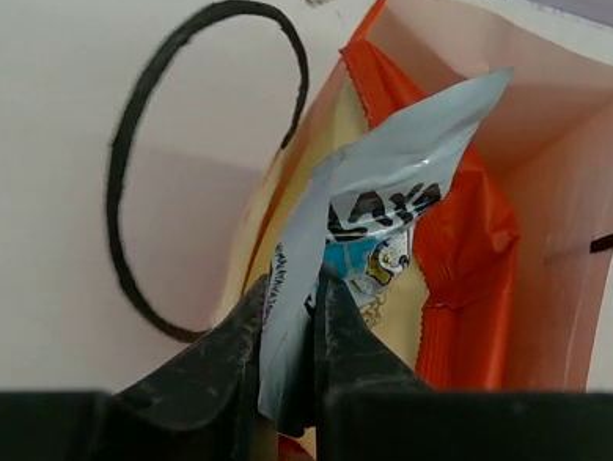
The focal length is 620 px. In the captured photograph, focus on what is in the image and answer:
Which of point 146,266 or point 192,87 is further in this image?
point 192,87

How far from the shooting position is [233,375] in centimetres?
8.8

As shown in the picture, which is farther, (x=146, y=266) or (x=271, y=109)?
(x=271, y=109)

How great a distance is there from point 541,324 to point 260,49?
1.171ft

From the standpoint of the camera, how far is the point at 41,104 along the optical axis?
0.476 m

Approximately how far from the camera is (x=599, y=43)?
1.830 ft

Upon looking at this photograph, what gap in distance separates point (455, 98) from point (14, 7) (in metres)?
0.473

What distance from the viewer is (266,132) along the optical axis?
49.5 centimetres

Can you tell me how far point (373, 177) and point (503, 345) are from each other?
109mm

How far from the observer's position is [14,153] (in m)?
0.466

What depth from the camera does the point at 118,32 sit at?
497mm

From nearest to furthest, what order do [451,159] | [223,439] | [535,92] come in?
[223,439] → [451,159] → [535,92]

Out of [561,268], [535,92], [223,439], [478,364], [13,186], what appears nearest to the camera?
[223,439]

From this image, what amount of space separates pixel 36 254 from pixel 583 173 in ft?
1.220

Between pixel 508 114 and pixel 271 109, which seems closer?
pixel 508 114

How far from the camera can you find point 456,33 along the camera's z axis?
0.797ft

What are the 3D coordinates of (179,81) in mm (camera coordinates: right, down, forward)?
(-101, -119, 495)

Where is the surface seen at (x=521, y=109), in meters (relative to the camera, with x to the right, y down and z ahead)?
(0.095, -0.053, 0.268)

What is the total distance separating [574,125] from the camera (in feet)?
0.878

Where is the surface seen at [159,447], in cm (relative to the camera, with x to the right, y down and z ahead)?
(-1.1, 1.6, 4.6)

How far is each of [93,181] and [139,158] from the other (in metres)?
0.038

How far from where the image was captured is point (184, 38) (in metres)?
0.503

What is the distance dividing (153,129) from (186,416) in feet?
1.438
